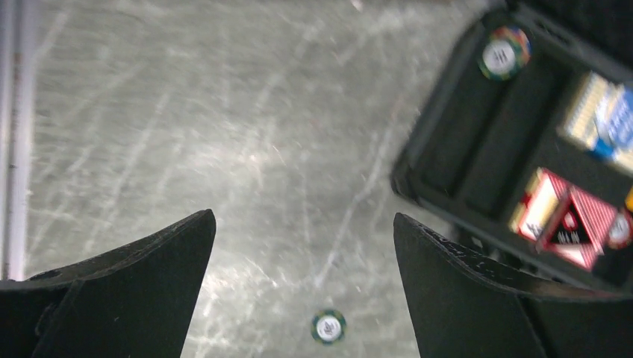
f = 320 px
how far is the case at (487, 137) away from the gripper tips
I need it in cm. About 25.0 centimetres from the case at (487, 137).
